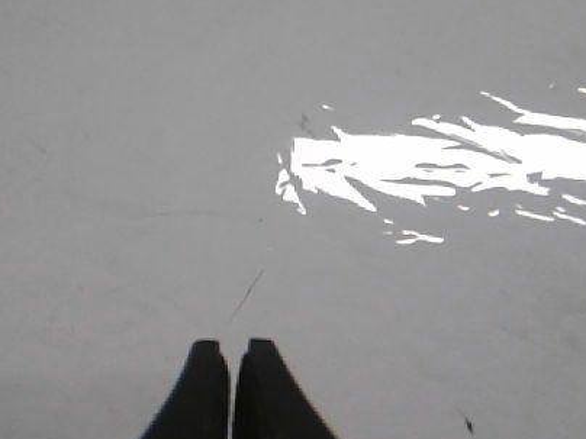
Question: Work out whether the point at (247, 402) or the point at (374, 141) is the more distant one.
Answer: the point at (374, 141)

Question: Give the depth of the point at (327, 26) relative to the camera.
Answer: 22.9 centimetres

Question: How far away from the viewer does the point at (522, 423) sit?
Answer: 18.8 centimetres

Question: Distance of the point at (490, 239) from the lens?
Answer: 20.6 centimetres

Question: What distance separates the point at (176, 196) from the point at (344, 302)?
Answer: 5.6 centimetres

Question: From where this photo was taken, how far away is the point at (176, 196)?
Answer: 20.3 centimetres

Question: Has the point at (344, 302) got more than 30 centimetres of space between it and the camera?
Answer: no

